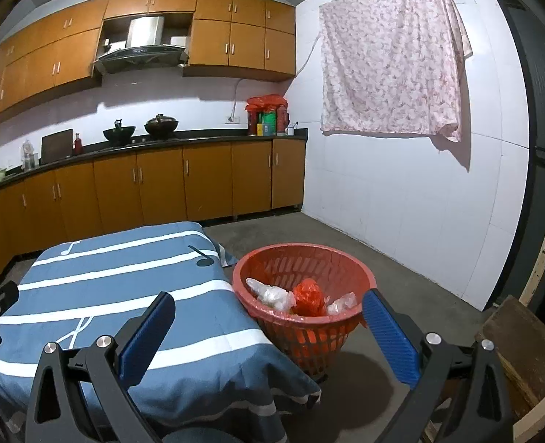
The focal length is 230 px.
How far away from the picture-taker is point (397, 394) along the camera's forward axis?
0.511 metres

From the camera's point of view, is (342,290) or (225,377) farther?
(342,290)

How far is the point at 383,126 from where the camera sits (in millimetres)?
1285

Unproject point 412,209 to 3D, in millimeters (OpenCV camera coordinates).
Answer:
(888, -81, 1230)

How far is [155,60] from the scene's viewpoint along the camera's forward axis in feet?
4.846

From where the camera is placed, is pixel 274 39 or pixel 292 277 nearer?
pixel 292 277

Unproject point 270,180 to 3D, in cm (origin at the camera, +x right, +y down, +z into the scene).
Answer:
(-1.8, -37.4, 205.5)

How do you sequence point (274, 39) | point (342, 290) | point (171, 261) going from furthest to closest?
1. point (274, 39)
2. point (342, 290)
3. point (171, 261)

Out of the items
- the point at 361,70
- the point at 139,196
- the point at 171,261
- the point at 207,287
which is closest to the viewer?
the point at 207,287

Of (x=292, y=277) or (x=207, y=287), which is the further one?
(x=292, y=277)

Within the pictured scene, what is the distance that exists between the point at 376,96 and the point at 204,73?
1623mm

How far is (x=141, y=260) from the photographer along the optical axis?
44.6 cm

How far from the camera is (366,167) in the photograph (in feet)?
4.978

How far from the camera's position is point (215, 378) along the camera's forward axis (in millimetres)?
208

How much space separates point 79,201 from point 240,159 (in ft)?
4.666

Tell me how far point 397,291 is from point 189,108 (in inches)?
93.03

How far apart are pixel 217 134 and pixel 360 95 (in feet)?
4.822

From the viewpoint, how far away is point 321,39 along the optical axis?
5.106ft

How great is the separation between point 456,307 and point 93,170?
2588mm

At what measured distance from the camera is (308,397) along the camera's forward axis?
316 mm

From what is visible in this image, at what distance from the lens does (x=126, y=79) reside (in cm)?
155.3

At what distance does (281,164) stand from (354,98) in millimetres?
902

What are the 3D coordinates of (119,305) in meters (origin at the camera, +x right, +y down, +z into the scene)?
(-0.260, 0.141, 0.298)
